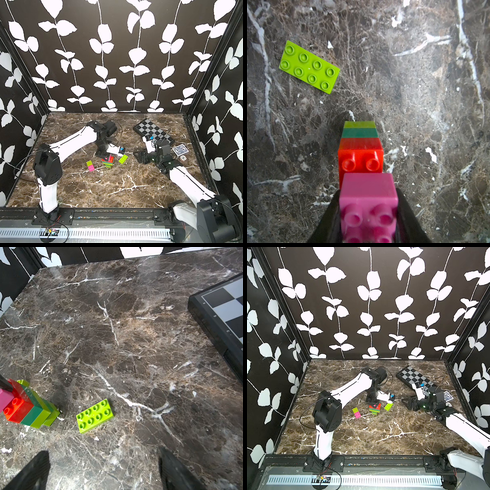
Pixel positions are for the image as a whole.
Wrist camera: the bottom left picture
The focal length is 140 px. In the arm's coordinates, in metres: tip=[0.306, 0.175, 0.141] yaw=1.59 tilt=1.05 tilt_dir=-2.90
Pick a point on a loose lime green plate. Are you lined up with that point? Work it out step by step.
Loose lime green plate: pixel (94, 415)
Where the gripper would land if it went straight down: (137, 462)
Error right in the image ≈ -0.063 m
Error up in the image ≈ 0.064 m
Image right, in the arm's axes = (cos(yaw), sin(yaw)) = (cos(1.59), sin(1.59)) = (-0.019, 1.000)
Image up, in the arm's axes = (-sin(yaw), cos(yaw)) = (-1.000, -0.019)
Move = error right · image right + error up · image up = -0.063 · (-0.019, 1.000) + 0.064 · (-1.000, -0.019) = (-0.063, -0.064) m
Goal = tip + move = (0.306, 0.175) + (-0.063, -0.064) = (0.243, 0.111) m
Length of the move = √((-0.063)² + (-0.064)²) = 0.090 m
Lined up (within 0.02 m)? 0.090 ≥ 0.02, so no
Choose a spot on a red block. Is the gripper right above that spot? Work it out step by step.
Red block: pixel (24, 406)
Where the gripper would land if it went straight down: (137, 462)
Error right in the image ≈ -0.137 m
Error up in the image ≈ 0.062 m
Image right, in the arm's axes = (cos(yaw), sin(yaw)) = (cos(1.59), sin(1.59)) = (-0.019, 1.000)
Image up, in the arm's axes = (-sin(yaw), cos(yaw)) = (-1.000, -0.019)
Move = error right · image right + error up · image up = -0.137 · (-0.019, 1.000) + 0.062 · (-1.000, -0.019) = (-0.059, -0.138) m
Goal = tip + move = (0.306, 0.175) + (-0.059, -0.138) = (0.247, 0.037) m
Length of the move = √((-0.059)² + (-0.138)²) = 0.150 m
Lined up (within 0.02 m)? 0.150 ≥ 0.02, so no
